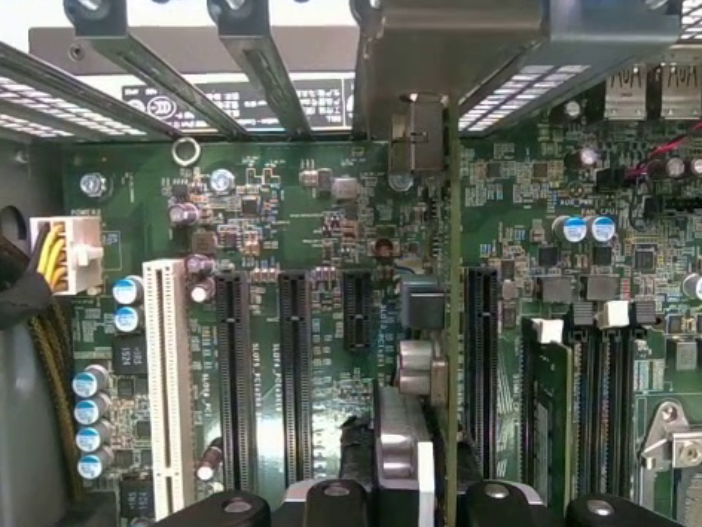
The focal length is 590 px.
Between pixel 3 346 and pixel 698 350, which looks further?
pixel 698 350

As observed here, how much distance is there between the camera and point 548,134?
19.2 cm

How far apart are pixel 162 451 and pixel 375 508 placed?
98 millimetres

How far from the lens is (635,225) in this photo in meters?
0.19

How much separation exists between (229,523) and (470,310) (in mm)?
114

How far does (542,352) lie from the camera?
0.602ft

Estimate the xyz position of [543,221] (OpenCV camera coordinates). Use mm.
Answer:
(65, -14, 194)

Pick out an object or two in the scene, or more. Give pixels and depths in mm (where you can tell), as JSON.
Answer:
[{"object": "green motherboard", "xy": [643, 270], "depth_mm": 195}, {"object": "gpu", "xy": [451, 346]}]

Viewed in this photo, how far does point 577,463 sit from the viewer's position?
0.653ft

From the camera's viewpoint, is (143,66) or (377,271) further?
(377,271)

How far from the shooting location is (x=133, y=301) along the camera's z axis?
18.8 centimetres

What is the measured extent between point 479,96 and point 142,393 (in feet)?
0.47

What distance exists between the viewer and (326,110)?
0.628ft

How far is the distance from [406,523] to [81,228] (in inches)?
5.05

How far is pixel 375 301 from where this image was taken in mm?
196

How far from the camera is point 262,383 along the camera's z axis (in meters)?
0.20

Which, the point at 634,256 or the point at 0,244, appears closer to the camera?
the point at 0,244

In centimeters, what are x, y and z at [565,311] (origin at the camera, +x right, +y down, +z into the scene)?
(7.3, 1.6, 19.5)
